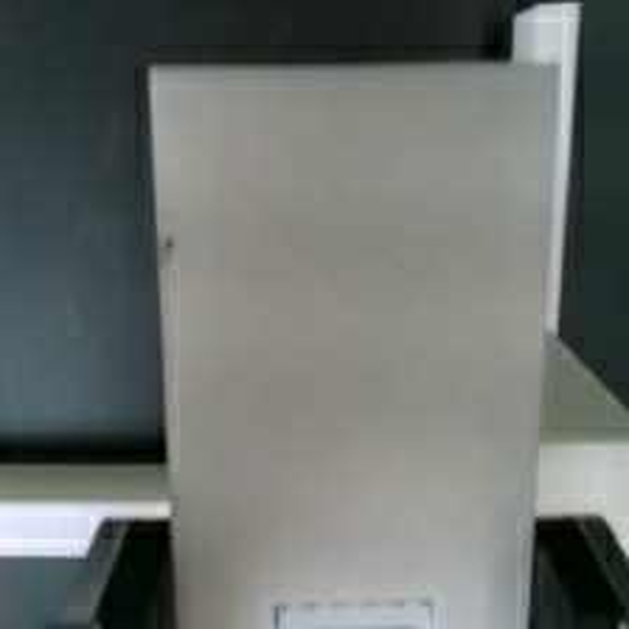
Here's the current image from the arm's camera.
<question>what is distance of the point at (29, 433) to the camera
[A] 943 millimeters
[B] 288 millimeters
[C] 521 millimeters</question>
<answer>[B] 288 millimeters</answer>
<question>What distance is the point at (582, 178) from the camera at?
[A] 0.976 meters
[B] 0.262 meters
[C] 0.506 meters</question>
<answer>[B] 0.262 meters</answer>
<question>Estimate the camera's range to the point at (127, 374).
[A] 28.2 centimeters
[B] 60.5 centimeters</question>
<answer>[A] 28.2 centimeters</answer>
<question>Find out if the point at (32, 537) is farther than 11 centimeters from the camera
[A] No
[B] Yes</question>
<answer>[B] Yes</answer>
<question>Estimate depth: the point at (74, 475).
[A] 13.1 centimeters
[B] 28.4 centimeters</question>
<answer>[B] 28.4 centimeters</answer>
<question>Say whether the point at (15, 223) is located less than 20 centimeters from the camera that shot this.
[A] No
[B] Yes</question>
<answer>[A] No</answer>
